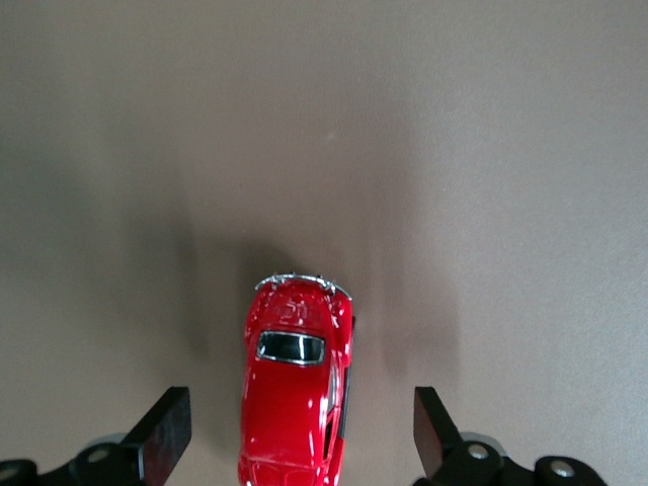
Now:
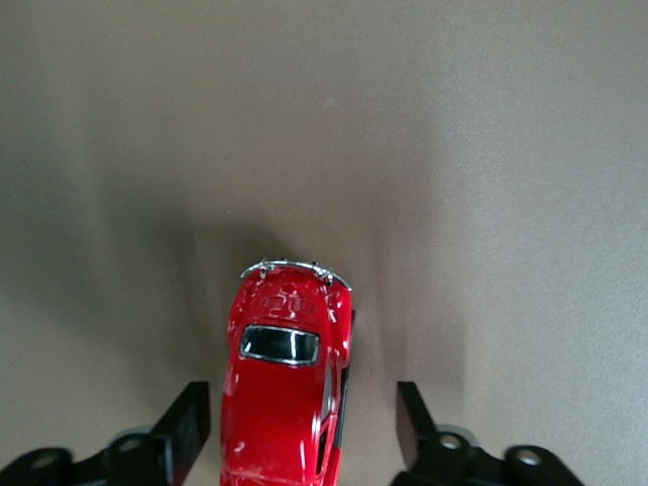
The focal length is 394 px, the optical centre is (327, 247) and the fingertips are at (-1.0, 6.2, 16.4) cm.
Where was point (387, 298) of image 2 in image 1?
[384, 303]
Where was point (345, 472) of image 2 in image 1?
[349, 459]
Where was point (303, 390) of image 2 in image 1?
[310, 386]
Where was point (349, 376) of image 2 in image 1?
[351, 373]
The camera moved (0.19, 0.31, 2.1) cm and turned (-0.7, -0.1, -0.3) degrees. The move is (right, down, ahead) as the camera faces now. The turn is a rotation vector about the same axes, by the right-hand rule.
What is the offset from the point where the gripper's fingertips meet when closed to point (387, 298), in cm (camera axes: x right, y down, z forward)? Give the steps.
Match in image 1: (384, 303)
Lens distortion: small
Corrected for the turn = (384, 303) rotated by (0.7, 0.1, 0.3) degrees = (384, 298)
Shift in x = 384 − 387 = -3 px, too small to triangulate
Depth ≈ 14.6 cm
Right of the camera = (x − centre x) × depth / focal length = (387 − 327) × 14.6 / 394 = 2.2 cm
Down from the camera = (y − centre y) × depth / focal length = (298 − 247) × 14.6 / 394 = 1.9 cm
From the fingertips = (right, down, depth) − fingertips = (2.2, 1.9, 14.6) − (-1.0, 6.2, 16.4) = (3.2, -4.3, -1.8) cm
Would the fingertips close on that exact spot? no
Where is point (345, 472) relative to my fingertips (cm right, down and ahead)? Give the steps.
Match in image 1: (349, 459)
Lens distortion: small
Corrected for the turn = (349, 459) rotated by (0.7, 0.1, 0.3) degrees = (348, 453)
Shift in y = 453 − 472 = -19 px
Pixels from centre = 453 − 247 = 206 px
Depth = (focal length × move down − pixels from centre × move ahead) / shift = (394 × 0.31 − 206 × 2.1) / (-19) = (122.14 − 432.6) / (-19) = -310.46 / (-19) = 16.3 cm
Right of the camera = (x − centre x) × depth / focal length = (345 − 327) × 16.3 / 394 = 0.7 cm
Down from the camera = (y − centre y) × depth / focal length = (472 − 247) × 16.3 / 394 = 9.3 cm
From the fingertips = (right, down, depth) − fingertips = (0.7, 9.3, 16.3) − (-1.0, 6.2, 16.4) = (1.7, 3.1, -0.1) cm
Would the fingertips close on that exact spot? no
